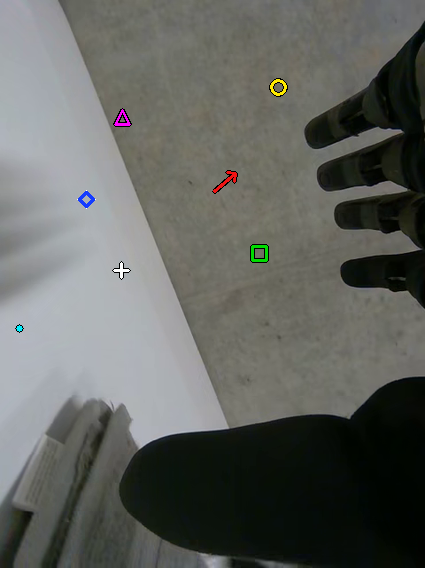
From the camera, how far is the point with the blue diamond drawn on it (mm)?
The camera is 410 mm from the point with the blue diamond drawn on it.

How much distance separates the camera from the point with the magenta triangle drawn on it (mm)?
Maybe 591 mm.

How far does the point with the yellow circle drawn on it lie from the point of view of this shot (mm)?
It's roughly 567 mm from the lens.

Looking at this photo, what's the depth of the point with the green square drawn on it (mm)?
Around 656 mm.

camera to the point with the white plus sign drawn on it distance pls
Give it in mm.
448 mm from the camera.

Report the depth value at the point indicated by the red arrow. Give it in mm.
Roughly 612 mm from the viewpoint.

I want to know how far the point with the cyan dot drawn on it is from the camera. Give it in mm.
It's about 241 mm away.

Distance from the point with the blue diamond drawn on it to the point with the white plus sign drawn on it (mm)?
Approximately 96 mm.

